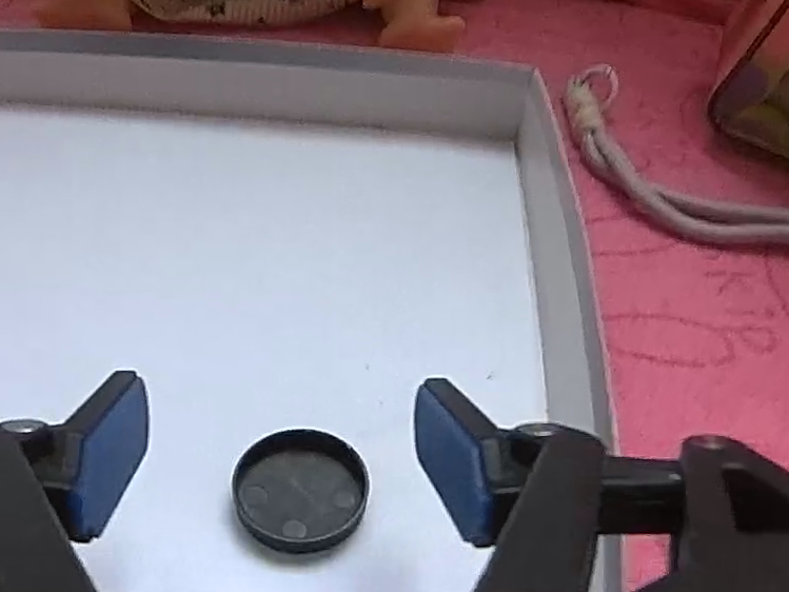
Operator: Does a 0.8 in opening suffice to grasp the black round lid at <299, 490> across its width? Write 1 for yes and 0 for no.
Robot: 0
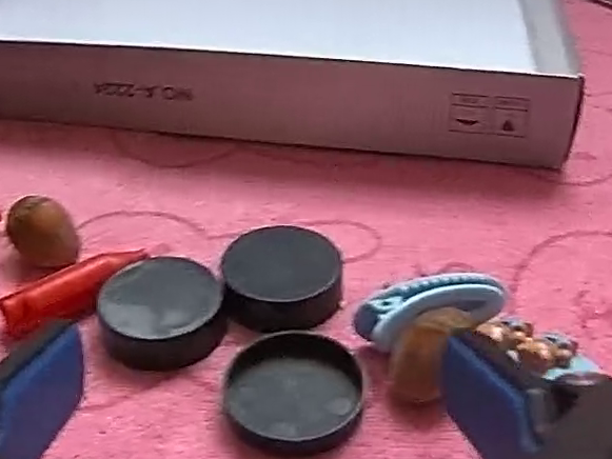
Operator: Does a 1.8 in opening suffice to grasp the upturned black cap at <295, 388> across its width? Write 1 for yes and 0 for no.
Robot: 1
